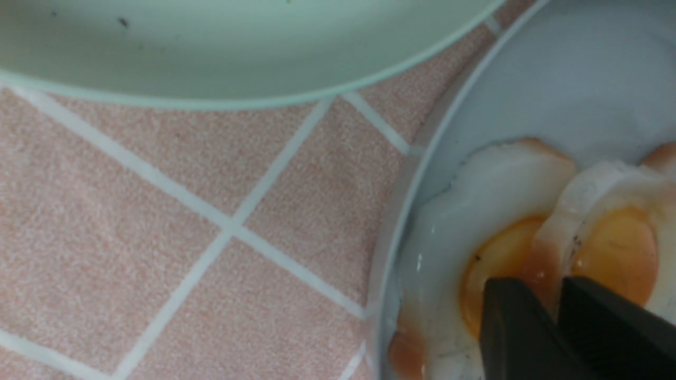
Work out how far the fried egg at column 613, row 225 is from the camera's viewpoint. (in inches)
4.9 in
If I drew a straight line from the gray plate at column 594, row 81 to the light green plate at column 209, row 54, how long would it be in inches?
4.2 in
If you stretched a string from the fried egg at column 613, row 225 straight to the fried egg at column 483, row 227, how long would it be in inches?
1.3 in
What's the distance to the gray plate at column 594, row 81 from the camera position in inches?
5.3 in
